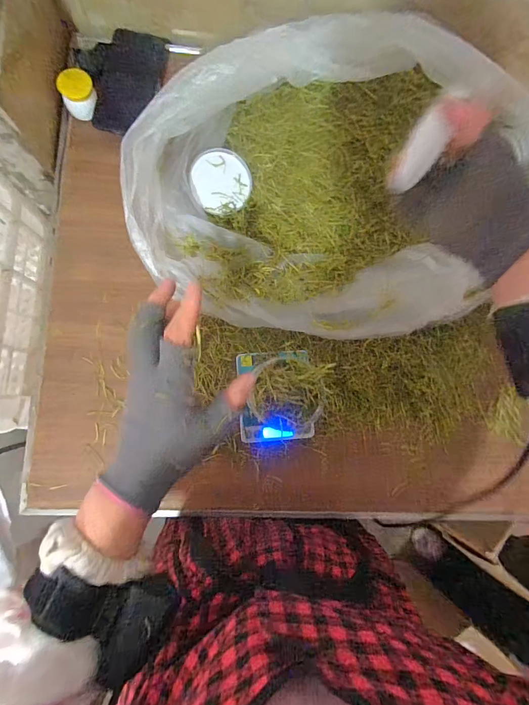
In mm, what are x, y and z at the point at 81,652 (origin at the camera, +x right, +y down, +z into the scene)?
(-122, 200, 240)

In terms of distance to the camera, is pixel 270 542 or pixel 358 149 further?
pixel 358 149

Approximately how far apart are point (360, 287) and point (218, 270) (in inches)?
7.51

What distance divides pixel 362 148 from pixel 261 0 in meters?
0.258

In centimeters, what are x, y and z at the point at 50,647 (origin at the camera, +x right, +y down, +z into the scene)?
(-13.7, 18.9, 23.1)

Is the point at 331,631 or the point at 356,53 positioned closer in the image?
the point at 331,631

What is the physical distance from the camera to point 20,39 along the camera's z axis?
1.474ft

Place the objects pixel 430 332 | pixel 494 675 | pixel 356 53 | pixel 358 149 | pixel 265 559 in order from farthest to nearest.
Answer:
1. pixel 430 332
2. pixel 358 149
3. pixel 356 53
4. pixel 265 559
5. pixel 494 675

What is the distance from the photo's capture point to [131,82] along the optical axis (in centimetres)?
58.7

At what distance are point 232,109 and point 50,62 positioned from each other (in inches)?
10.83

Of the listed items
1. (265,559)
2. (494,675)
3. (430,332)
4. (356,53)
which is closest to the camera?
(494,675)

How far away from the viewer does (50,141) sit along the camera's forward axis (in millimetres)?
525

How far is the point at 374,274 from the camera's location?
18.94 inches

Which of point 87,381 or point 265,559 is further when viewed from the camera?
point 87,381

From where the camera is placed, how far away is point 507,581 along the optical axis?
3.063 ft

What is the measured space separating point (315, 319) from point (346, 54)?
0.311m

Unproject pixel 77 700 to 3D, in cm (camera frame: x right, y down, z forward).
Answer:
(-12.0, 22.3, 23.1)

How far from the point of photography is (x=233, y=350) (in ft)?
1.726

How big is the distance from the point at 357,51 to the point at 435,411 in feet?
1.578

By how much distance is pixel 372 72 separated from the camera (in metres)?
0.430

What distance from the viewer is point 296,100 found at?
0.480 metres

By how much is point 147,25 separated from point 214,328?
485 millimetres

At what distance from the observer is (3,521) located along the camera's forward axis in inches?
23.92
